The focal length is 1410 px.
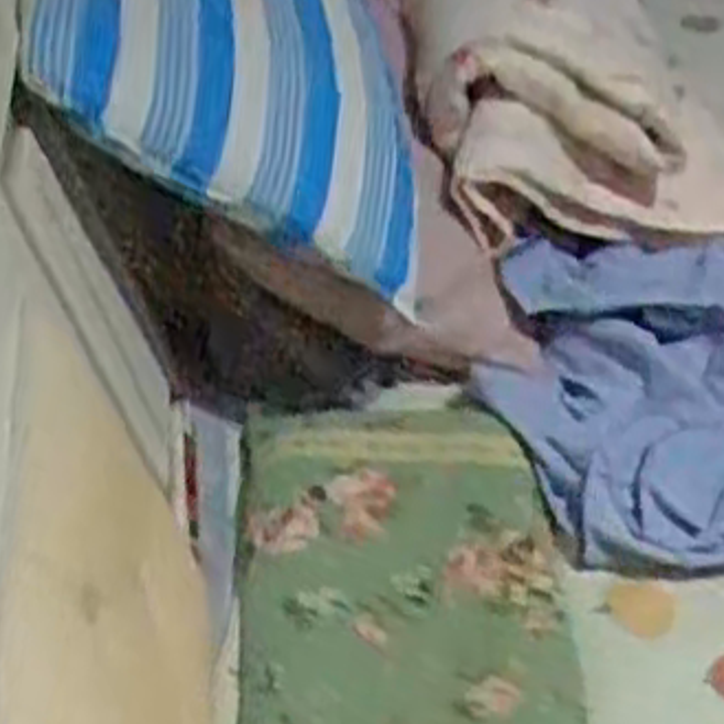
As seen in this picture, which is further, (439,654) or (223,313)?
(223,313)

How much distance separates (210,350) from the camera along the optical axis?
4.033 ft

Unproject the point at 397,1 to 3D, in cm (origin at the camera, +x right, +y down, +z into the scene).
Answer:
(3.4, -36.0, 149.6)

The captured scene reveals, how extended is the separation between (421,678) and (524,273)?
43.6 centimetres

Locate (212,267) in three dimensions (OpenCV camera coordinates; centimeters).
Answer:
(-12.3, -7.5, 117.0)

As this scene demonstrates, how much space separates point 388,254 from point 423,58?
260 mm

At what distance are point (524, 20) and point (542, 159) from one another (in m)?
0.120

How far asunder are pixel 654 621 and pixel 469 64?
1.726ft

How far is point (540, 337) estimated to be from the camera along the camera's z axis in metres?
1.290

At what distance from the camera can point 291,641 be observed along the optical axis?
1.052m

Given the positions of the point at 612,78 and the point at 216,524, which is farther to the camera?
the point at 612,78

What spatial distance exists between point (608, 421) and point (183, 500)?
1.215ft

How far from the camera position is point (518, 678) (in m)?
1.048

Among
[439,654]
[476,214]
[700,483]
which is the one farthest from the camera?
[476,214]

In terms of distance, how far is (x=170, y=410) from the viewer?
3.995ft

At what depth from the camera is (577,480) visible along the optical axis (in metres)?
1.186

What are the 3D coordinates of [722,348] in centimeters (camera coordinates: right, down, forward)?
(31.7, -0.9, 126.6)

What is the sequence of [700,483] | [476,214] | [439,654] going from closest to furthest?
[439,654] → [700,483] → [476,214]

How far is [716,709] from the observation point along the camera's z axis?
3.431 feet

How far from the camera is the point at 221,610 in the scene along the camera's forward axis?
1090mm

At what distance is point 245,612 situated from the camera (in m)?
1.088

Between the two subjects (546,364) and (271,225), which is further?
(546,364)

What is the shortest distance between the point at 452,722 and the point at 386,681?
2.32 inches
